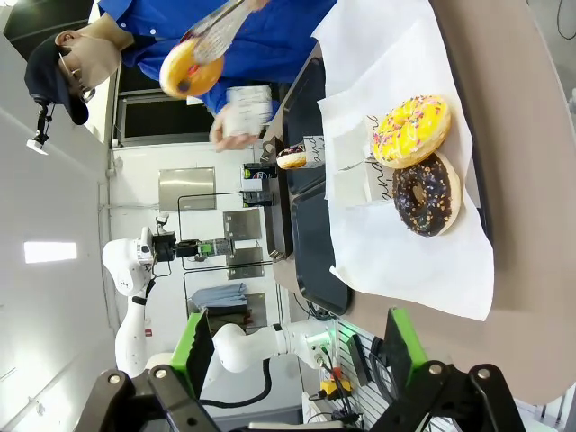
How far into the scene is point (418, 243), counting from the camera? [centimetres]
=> Around 34.3 centimetres.
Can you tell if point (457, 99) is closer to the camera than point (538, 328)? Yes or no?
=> No.
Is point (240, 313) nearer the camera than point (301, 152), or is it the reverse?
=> Point (301, 152).
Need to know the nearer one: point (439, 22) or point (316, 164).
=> Point (439, 22).
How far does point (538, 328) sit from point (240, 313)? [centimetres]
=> Around 326.5 centimetres.
